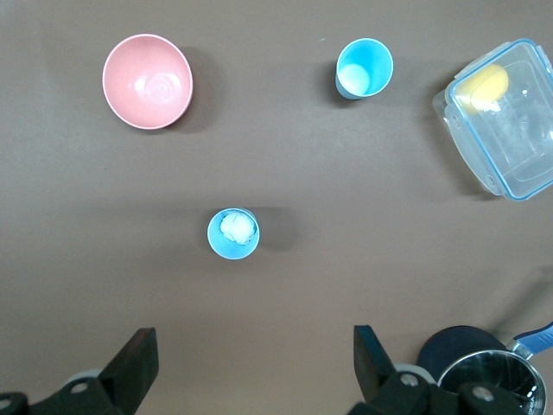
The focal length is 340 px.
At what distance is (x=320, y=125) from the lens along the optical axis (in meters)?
0.545

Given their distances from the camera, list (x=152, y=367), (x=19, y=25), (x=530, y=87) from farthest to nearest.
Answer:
(x=19, y=25)
(x=530, y=87)
(x=152, y=367)

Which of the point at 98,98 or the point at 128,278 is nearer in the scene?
the point at 98,98

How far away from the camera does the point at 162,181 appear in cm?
56.5

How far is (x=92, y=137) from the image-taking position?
0.557 m

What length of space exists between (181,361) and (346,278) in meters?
0.338

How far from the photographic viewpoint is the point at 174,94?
53.3 centimetres

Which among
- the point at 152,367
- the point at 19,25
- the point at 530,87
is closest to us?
the point at 152,367

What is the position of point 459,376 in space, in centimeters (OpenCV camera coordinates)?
(28.7, 26.6, 52.6)

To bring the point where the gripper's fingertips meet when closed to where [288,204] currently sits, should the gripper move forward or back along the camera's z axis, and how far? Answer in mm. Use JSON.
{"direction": "forward", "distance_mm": 401}

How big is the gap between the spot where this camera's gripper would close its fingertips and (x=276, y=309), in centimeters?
44.4

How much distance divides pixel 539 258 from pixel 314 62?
50.2cm

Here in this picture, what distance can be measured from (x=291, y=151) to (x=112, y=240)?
1.137 feet

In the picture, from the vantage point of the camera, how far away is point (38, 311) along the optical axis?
1.980 ft

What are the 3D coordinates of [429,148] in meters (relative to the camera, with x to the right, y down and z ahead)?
(0.246, -0.099, 0.546)

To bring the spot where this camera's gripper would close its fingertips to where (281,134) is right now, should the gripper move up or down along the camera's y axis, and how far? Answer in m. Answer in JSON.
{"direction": "up", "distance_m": 0.182}

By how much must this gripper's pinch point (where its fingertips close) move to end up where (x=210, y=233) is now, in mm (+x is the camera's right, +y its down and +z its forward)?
(-100, -21, 379)

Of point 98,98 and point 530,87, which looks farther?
point 98,98

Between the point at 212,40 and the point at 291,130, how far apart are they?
7.51 inches

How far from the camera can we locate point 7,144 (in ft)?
1.845

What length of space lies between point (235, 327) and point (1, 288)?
1.407 feet

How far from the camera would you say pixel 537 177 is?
19.54 inches

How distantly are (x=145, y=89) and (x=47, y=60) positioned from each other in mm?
175

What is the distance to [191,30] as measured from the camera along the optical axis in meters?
0.530

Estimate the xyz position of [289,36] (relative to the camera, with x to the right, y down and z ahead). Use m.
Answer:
(0.016, -0.273, 0.528)

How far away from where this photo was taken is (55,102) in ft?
1.808

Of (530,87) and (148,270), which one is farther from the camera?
(148,270)
